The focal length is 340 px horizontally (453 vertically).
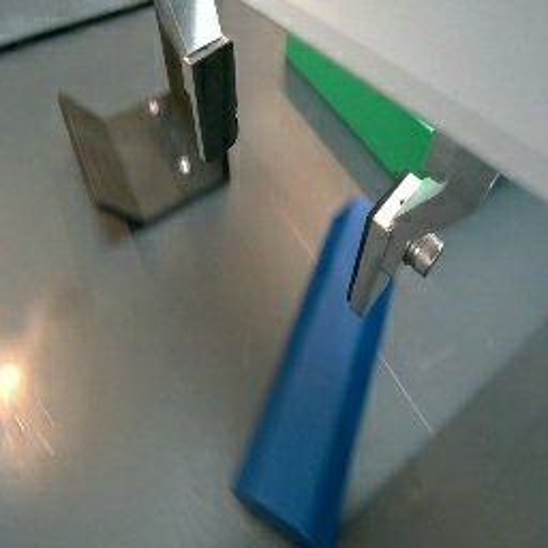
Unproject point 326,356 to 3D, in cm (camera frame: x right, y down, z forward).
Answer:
(3.0, 3.1, 17.0)

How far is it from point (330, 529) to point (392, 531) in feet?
0.101

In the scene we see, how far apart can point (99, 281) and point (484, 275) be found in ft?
0.939

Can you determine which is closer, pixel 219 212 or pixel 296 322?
pixel 296 322

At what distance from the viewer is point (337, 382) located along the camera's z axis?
0.538ft

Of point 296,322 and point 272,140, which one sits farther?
point 272,140

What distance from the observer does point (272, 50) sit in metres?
0.392

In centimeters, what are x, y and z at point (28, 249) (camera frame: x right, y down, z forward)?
(-18.7, -1.4, 25.9)

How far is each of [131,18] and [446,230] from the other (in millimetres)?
423

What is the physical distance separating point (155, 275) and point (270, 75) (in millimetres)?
222

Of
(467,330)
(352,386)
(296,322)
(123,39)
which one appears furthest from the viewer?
(123,39)

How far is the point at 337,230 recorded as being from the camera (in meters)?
0.216

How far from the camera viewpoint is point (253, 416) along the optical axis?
0.659 ft

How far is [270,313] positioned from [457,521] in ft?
0.440

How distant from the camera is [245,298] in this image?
0.238 m

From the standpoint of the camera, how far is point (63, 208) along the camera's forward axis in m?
0.279

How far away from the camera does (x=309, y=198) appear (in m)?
0.283

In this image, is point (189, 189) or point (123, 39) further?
point (123, 39)

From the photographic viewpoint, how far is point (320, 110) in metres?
0.339

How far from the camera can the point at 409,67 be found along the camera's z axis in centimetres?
6.6

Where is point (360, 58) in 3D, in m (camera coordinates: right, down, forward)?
(0.020, -0.036, 0.073)

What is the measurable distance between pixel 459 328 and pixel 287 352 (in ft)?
0.418

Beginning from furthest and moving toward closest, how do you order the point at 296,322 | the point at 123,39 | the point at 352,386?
the point at 123,39
the point at 296,322
the point at 352,386
